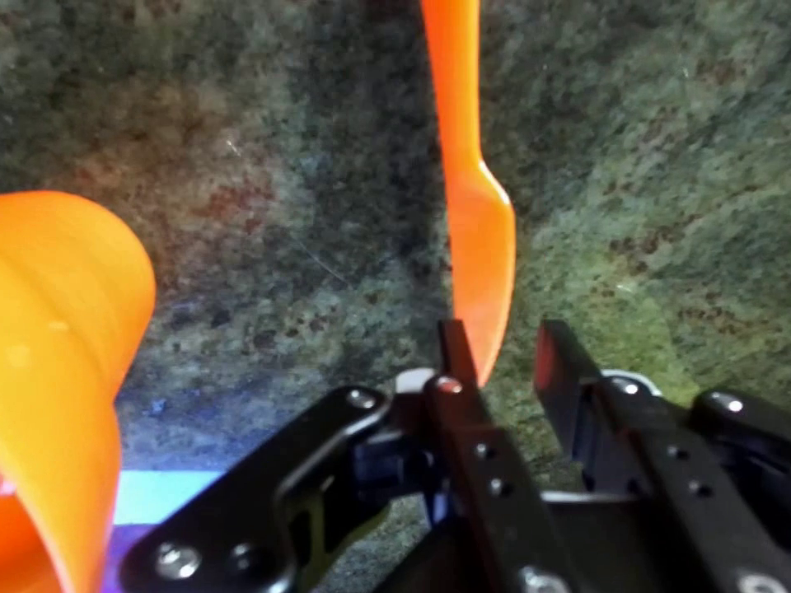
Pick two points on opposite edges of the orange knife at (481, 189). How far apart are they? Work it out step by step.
True span: about 1.8 cm
Opposite edges: (444, 193), (503, 187)
Span in pixels = sqrt((503 - 444)^2 + (193 - 187)^2) = 59 px
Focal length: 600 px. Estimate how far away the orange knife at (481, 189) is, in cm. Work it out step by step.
Depth = focal length * true span / span in pixels = 600 * 1.8 / 59 = 18.3 cm
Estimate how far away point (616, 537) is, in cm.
8.8
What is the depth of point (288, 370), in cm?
21.5
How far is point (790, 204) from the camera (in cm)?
20.2
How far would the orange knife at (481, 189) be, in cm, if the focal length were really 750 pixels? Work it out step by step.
Depth = focal length * true span / span in pixels = 750 * 1.8 / 59 = 22.9 cm
